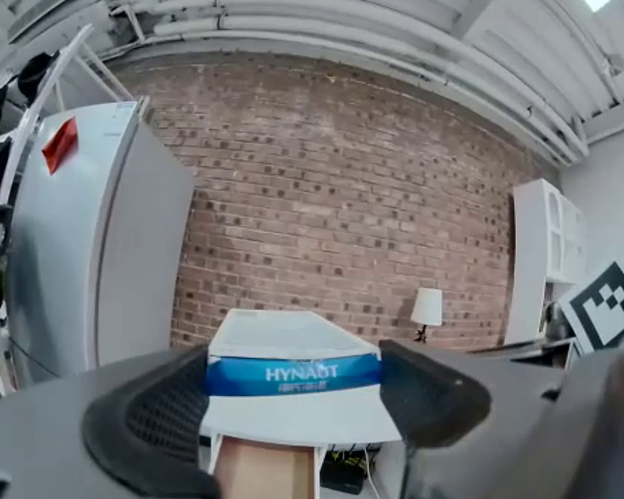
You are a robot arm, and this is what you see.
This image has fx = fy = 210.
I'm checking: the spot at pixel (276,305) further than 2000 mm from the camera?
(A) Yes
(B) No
B
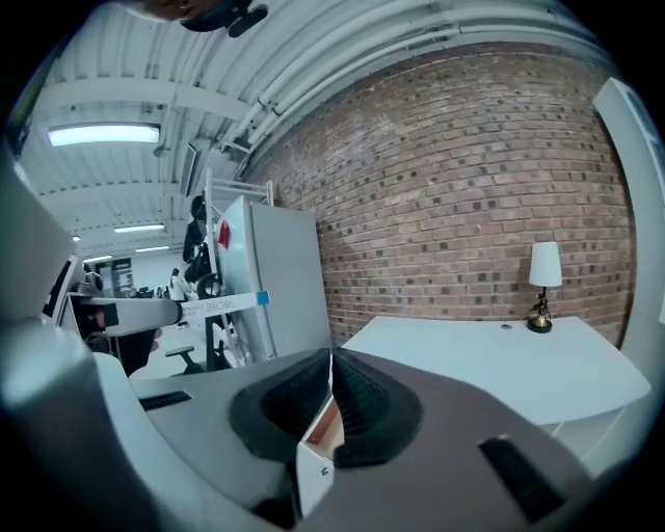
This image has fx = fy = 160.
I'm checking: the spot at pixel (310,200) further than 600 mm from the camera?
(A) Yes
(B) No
A
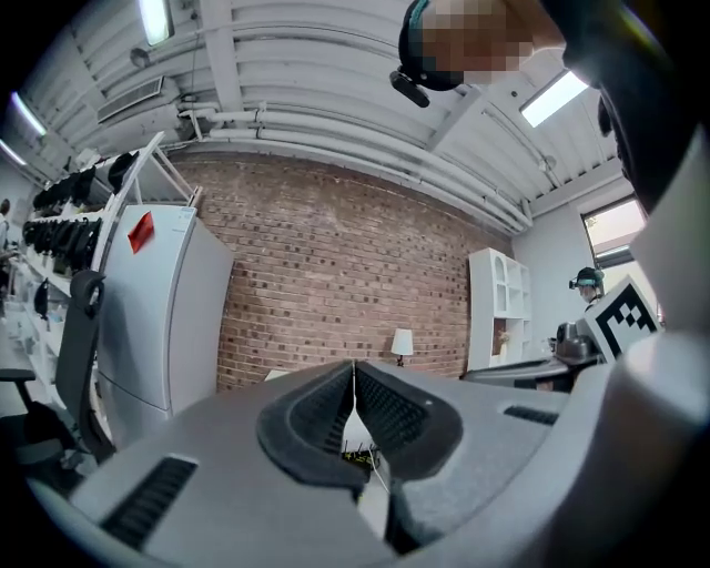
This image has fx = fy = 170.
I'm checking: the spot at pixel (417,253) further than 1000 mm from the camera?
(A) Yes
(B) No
A
